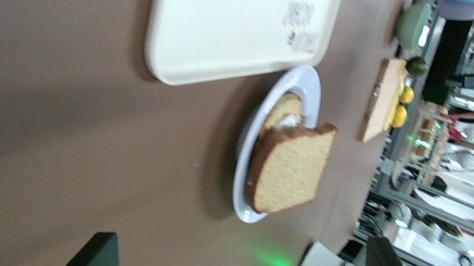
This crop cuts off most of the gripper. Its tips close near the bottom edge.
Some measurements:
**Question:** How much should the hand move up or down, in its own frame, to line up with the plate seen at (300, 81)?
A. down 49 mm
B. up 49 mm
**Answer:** B

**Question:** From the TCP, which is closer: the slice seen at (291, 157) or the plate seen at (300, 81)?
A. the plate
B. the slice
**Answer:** B

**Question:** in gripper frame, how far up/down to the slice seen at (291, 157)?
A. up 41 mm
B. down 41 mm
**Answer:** B

